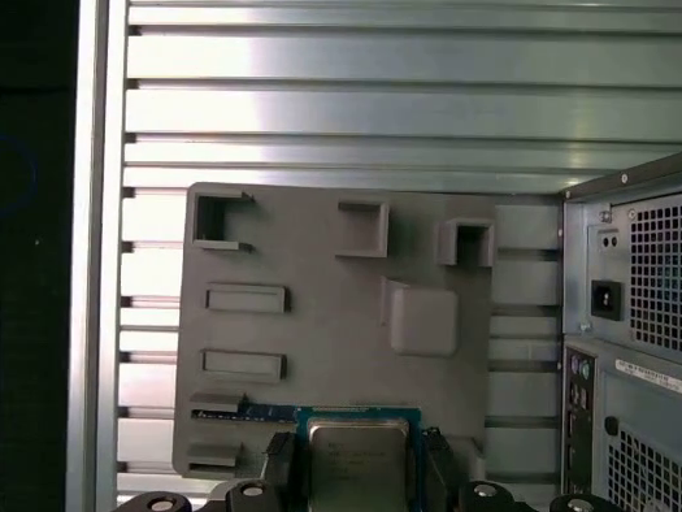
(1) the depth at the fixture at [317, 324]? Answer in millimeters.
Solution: ~362 mm
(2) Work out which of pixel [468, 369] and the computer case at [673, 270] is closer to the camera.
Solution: The computer case at [673, 270]
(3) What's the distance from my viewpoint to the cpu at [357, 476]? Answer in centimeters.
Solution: ~15 cm
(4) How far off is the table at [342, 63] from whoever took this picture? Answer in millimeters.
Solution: ~371 mm
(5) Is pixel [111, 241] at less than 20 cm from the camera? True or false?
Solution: False
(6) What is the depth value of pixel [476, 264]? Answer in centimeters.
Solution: ~35 cm
